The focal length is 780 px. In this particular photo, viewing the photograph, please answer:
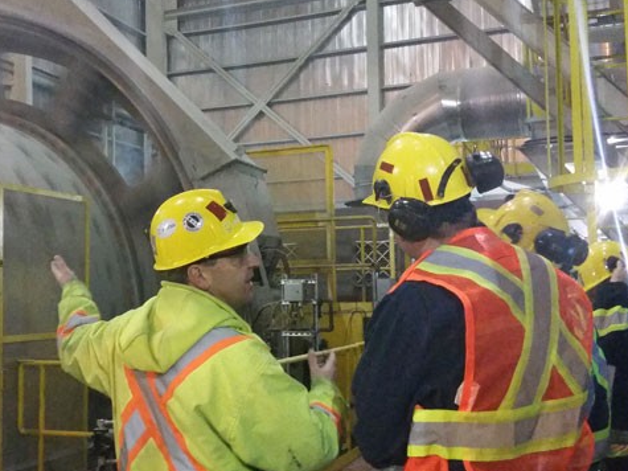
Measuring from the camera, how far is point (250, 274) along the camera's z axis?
1990 mm

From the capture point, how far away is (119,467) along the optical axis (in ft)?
6.21

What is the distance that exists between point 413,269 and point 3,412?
11.0 feet

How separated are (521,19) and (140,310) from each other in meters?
3.52

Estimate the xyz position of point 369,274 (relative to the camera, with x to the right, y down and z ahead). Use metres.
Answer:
(0.73, 0.51, 10.29)

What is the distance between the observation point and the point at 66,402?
473 cm

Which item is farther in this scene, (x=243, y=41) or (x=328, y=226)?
(x=243, y=41)

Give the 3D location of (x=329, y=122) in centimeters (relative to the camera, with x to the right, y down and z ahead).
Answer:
(32, -230, 1586)

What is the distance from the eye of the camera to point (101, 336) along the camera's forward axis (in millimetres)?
1986

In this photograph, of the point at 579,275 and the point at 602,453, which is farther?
the point at 579,275

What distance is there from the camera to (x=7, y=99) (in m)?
6.07

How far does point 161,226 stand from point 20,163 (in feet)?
11.6

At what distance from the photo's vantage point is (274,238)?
568 centimetres

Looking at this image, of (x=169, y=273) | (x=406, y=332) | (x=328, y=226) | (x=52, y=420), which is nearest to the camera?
(x=406, y=332)

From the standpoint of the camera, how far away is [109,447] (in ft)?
12.2

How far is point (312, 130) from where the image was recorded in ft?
52.5

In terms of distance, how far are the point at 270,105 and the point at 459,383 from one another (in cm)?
1499

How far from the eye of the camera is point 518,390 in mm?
1639

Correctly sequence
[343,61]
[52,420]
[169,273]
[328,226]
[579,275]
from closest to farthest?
[169,273] → [579,275] → [52,420] → [328,226] → [343,61]

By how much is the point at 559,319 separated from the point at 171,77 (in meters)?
16.2

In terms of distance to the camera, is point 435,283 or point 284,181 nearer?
point 435,283

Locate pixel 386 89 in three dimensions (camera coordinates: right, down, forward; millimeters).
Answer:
(1437, -2897, 15526)

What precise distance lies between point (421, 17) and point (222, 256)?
1418 cm
